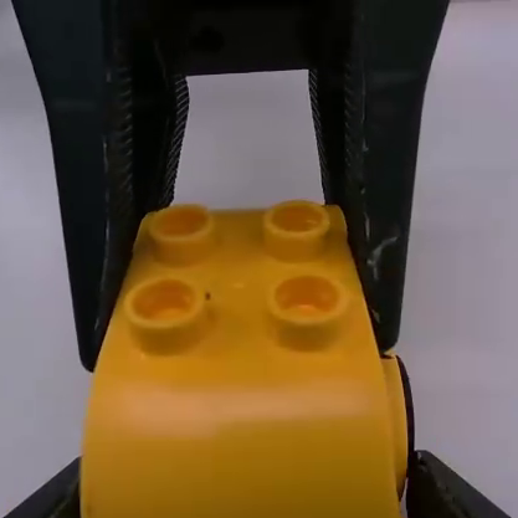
I can touch the yellow block @ <245, 460> with my fingertips by moving 0.001 meters left, 0.034 meters up and 0.029 meters back.
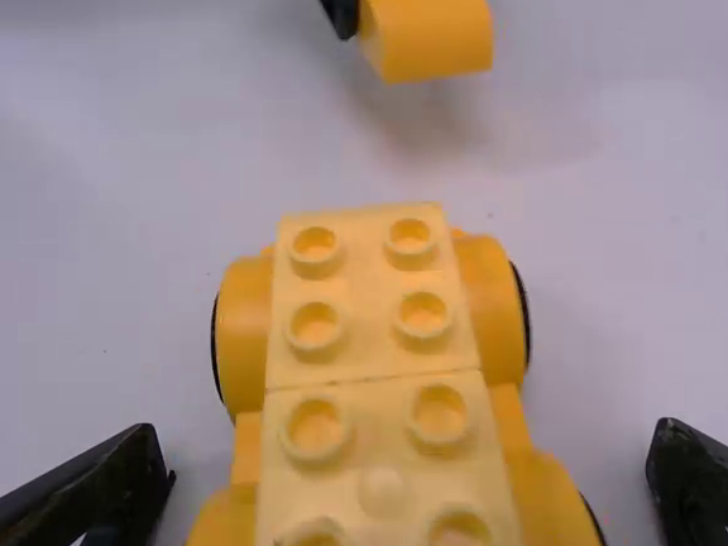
I can touch the yellow block @ <425, 20> with my fingertips by moving 0.005 meters right, 0.075 meters up and 0.079 meters forward.
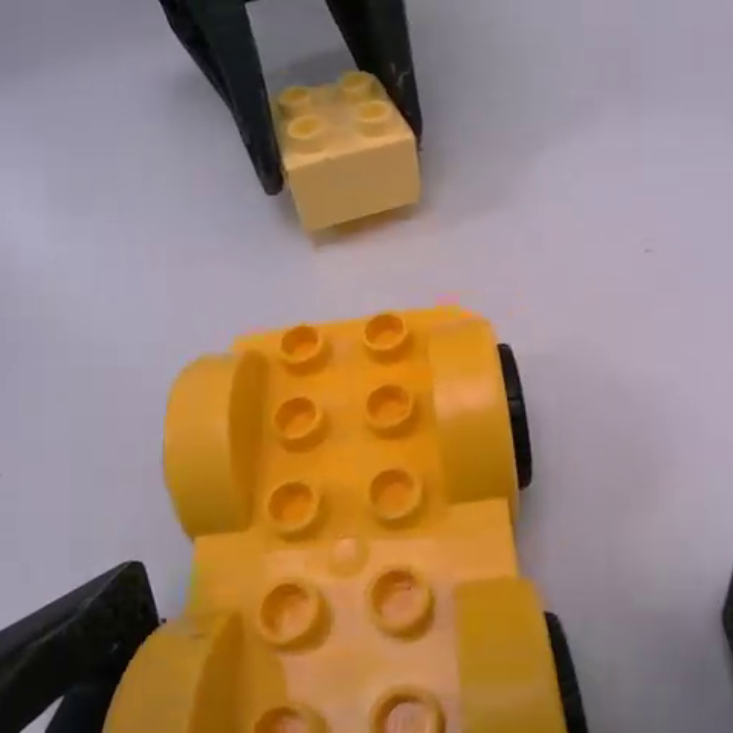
I can touch the yellow block @ <348, 145> with my fingertips by moving 0.022 meters left, 0.059 meters up and 0.084 meters forward.
